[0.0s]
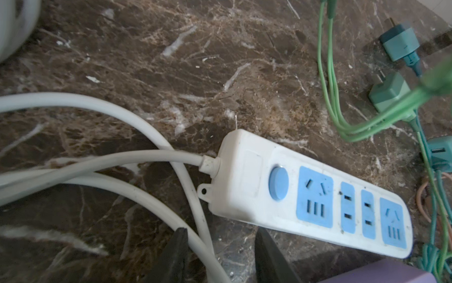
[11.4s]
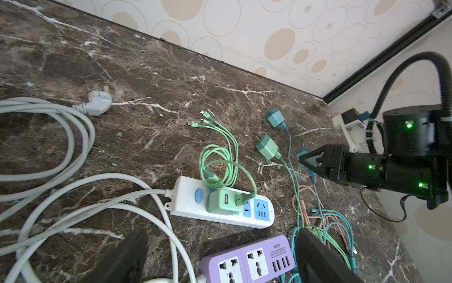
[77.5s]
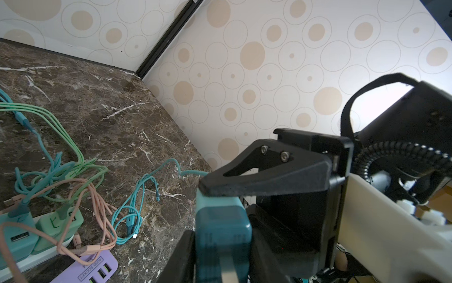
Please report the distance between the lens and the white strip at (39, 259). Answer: 20.6 centimetres.
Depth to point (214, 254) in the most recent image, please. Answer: 7.8 centimetres.
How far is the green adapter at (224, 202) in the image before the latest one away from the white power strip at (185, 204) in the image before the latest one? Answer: 6.0 centimetres.
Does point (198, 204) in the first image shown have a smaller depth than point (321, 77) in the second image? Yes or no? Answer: Yes.
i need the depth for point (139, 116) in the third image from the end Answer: 11.4 centimetres.
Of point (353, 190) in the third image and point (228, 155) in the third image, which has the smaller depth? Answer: Point (353, 190) in the third image.
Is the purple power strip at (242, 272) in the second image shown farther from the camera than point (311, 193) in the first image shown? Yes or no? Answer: Yes.
